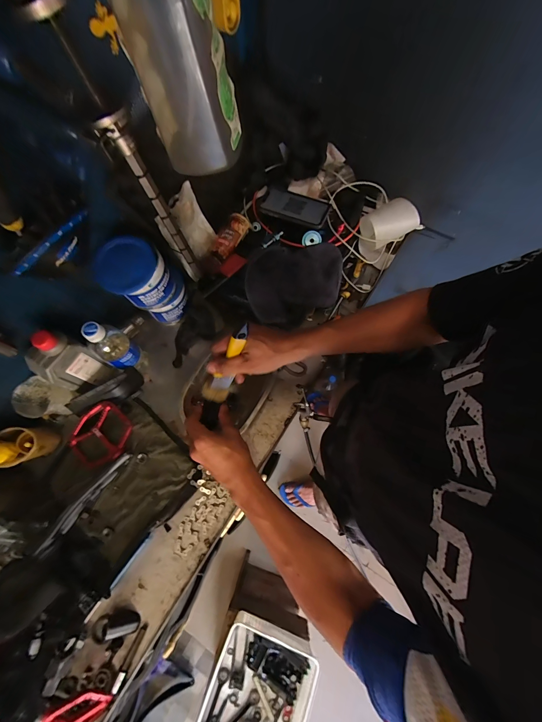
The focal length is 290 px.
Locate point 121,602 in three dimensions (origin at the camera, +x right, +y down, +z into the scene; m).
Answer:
(-0.257, 0.415, 0.497)

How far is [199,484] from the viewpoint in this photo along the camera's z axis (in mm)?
536

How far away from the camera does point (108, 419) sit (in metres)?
0.583

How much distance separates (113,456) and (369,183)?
2.583ft

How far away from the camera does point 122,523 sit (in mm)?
519

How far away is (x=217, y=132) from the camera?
0.682 feet

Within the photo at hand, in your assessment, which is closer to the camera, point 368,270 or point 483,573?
point 483,573

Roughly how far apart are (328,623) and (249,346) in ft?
1.120

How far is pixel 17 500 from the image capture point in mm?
494

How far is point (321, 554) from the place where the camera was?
36.9 cm

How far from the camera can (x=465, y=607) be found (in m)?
0.194

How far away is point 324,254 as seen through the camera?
605 millimetres

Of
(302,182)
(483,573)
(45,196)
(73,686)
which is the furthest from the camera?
(302,182)

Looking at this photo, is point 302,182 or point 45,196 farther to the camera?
point 302,182

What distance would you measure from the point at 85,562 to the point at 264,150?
900mm

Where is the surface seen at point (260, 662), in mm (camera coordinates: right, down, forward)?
(-28, 832, 796)

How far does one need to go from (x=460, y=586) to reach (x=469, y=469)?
0.080 meters

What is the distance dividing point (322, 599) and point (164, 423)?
1.328 feet

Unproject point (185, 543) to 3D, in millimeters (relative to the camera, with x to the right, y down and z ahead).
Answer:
(-151, 323, 513)

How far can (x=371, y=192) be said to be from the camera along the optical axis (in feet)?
2.206

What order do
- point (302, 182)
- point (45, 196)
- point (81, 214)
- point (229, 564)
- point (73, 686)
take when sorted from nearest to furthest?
point (45, 196) < point (81, 214) < point (73, 686) < point (302, 182) < point (229, 564)

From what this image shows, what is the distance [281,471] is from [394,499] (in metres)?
1.134

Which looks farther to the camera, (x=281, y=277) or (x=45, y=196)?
(x=281, y=277)
